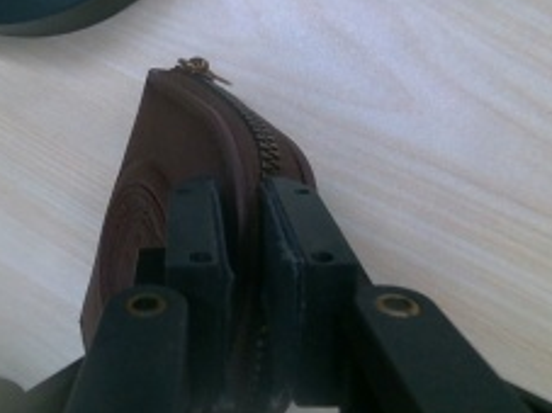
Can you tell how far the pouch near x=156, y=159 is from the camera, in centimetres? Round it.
It's 14 centimetres away.
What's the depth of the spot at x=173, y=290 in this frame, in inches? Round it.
It's about 3 inches away.
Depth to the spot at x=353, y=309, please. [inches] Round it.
3 inches.
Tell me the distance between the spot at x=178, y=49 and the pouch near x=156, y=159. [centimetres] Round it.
Roughly 7 centimetres in a straight line.
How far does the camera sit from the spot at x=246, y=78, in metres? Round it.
Depth: 0.20 metres.
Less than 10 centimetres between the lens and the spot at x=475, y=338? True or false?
False.
